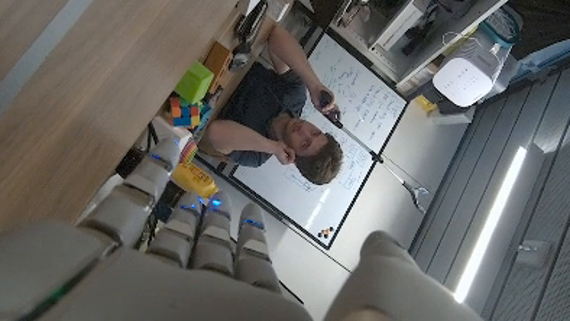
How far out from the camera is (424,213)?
102.73 inches

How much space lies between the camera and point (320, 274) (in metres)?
2.246

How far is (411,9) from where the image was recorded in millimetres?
2278

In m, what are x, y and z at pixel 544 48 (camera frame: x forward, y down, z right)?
(2.457, -0.735, 1.876)

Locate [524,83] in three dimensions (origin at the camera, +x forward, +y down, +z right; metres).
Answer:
(2.676, -0.555, 1.906)

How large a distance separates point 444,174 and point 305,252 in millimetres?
1379

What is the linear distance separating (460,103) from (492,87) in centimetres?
20.1

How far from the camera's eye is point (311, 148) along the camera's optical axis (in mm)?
1398

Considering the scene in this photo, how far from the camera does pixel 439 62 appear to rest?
2.379 m

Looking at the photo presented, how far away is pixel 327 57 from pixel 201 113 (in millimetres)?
1821

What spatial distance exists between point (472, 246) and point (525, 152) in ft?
2.092

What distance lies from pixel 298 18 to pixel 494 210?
71.86 inches

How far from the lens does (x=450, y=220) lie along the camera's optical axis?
232.4 cm

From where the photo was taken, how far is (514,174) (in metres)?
1.950

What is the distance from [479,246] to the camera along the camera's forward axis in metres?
1.795

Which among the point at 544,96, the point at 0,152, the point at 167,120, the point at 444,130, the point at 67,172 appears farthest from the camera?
the point at 444,130

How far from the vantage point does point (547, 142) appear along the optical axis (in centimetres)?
206.5

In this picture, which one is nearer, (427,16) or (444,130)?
(427,16)

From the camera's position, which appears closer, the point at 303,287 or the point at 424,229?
the point at 303,287

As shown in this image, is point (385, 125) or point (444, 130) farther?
point (444, 130)

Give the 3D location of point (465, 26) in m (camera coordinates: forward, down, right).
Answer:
(2.038, -0.729, 1.078)

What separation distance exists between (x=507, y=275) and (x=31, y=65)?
2081 millimetres

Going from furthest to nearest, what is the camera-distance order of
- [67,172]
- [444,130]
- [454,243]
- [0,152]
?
[444,130]
[454,243]
[67,172]
[0,152]
